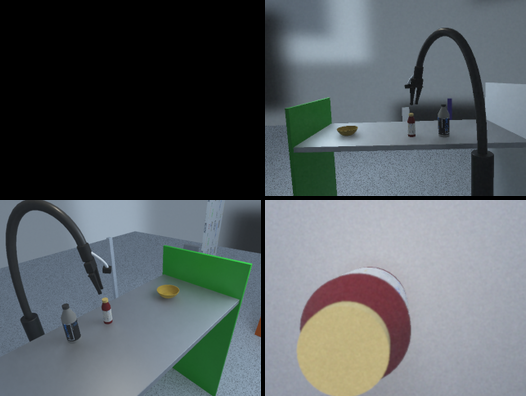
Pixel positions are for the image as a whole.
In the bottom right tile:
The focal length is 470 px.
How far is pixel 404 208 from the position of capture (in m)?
0.284

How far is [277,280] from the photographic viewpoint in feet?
0.947

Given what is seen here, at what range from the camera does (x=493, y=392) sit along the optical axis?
294mm

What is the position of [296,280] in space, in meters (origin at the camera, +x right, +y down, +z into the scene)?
(-0.061, -0.011, 0.288)

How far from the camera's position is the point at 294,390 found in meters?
0.295

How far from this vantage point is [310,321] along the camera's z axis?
5.93 inches

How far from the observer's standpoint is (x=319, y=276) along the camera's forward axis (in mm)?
288

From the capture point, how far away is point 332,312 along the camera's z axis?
0.150 m

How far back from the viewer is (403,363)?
0.293m

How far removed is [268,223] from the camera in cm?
28.5
